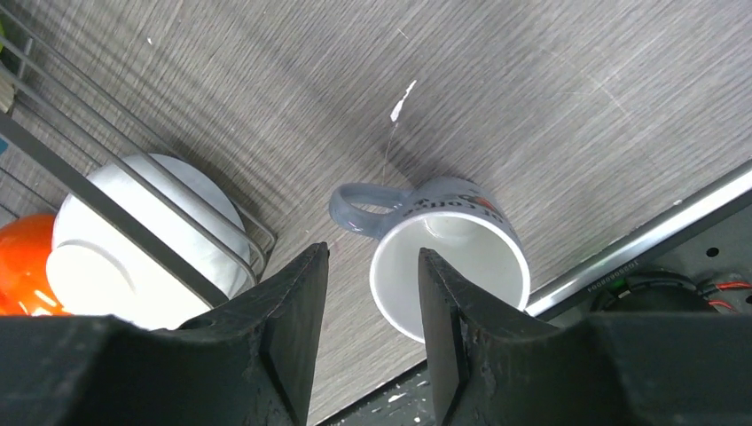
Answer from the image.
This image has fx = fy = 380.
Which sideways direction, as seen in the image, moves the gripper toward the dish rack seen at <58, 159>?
left
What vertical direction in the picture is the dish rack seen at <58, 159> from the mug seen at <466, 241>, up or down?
up
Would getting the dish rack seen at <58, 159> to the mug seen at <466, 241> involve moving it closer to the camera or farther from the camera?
farther
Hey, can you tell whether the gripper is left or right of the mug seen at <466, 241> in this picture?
left
